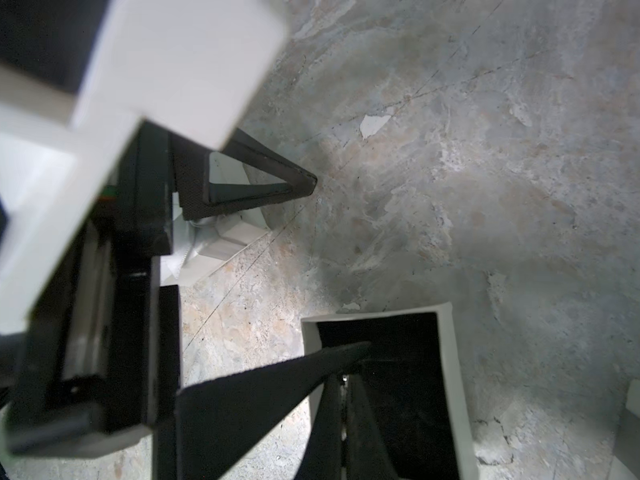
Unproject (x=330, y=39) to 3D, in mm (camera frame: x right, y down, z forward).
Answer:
(9, -144, 205)

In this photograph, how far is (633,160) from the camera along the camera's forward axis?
0.386ft

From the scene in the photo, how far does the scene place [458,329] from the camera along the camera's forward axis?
13.9cm

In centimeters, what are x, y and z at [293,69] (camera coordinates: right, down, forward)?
(-2.0, -12.7, 21.6)

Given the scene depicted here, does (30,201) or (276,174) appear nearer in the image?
(30,201)

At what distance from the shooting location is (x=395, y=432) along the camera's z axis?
128mm

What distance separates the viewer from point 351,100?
18.9 centimetres

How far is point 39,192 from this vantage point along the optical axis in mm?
50

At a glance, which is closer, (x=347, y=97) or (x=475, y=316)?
(x=475, y=316)

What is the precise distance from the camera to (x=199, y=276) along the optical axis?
201 millimetres

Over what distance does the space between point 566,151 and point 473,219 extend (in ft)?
0.180

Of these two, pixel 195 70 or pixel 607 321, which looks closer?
pixel 195 70

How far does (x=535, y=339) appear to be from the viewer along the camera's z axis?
12.4 centimetres

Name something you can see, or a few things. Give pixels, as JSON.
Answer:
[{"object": "lift-off lid box", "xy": [450, 374]}]

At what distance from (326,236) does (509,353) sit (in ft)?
0.386

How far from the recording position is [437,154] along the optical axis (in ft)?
0.517

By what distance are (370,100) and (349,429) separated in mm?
178

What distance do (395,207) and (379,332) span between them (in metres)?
0.070
